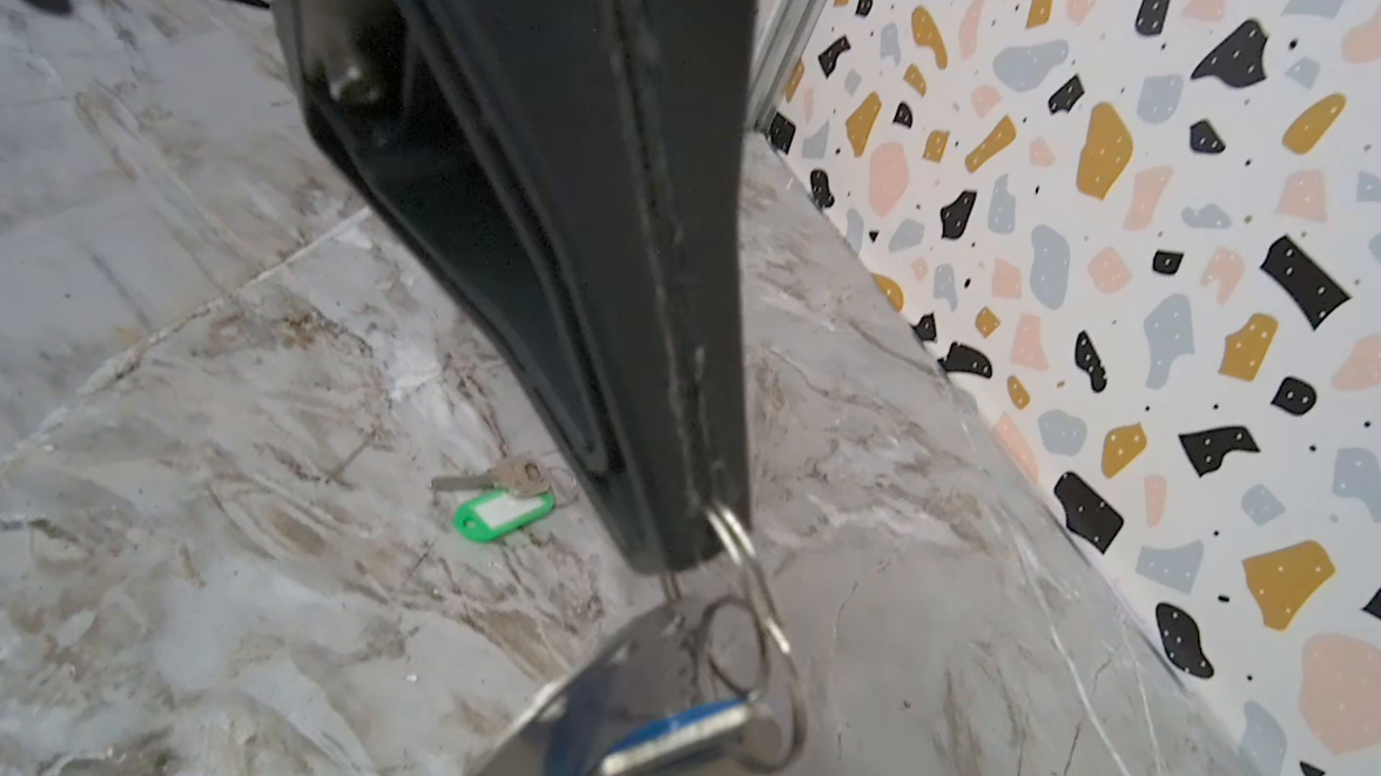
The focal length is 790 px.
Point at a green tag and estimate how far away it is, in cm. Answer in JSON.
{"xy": [492, 514], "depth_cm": 35.2}
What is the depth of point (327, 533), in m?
0.313
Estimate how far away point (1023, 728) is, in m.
0.405
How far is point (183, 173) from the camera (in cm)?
42.1
